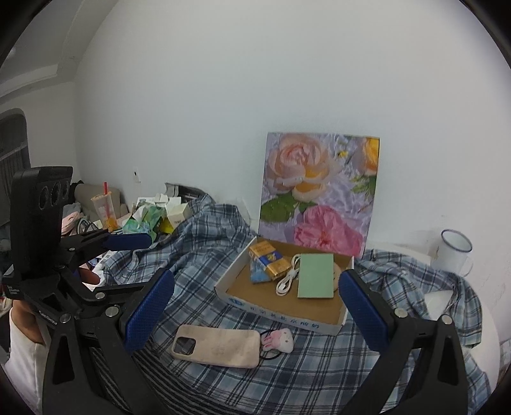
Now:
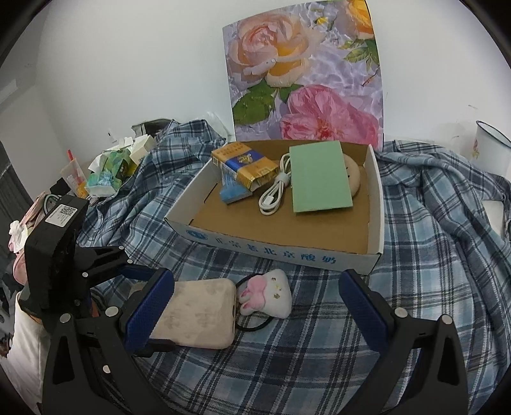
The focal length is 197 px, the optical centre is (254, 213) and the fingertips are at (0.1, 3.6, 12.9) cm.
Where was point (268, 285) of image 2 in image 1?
[282, 335]
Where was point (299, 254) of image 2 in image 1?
[299, 321]
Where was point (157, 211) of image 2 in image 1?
[196, 275]
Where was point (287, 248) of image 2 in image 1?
[291, 317]
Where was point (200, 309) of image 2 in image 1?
[238, 345]
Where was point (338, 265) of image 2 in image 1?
[319, 329]
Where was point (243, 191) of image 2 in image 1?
[267, 278]
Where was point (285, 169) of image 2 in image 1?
[294, 265]
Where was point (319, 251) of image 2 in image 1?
[310, 320]
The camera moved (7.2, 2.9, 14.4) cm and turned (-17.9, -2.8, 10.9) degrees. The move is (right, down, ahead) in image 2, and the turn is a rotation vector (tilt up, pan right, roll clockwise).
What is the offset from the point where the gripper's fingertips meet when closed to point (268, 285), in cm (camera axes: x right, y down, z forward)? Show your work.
Same point in image 1: (282, 335)
Lens distortion: too large to triangulate
Depth ≈ 15.4 cm
Right of the camera ≈ 1.1 cm
Down from the camera ≈ 5.9 cm
Offset = (right, down, depth) - fingertips = (1.1, 5.9, 15.4) - (0.1, 3.6, 12.9) = (1.0, 2.3, 2.5) cm
Between the fingers? no
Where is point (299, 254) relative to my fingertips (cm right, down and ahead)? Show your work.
Same point in image 1: (299, 321)
Lens distortion: too large to triangulate
Depth ≈ 16.7 cm
Right of the camera ≈ 3.9 cm
Down from the camera ≈ 3.7 cm
Offset = (right, down, depth) - fingertips = (3.9, 3.7, 16.7) - (0.1, 3.6, 12.9) = (3.8, 0.1, 3.8) cm
Between the fingers? no
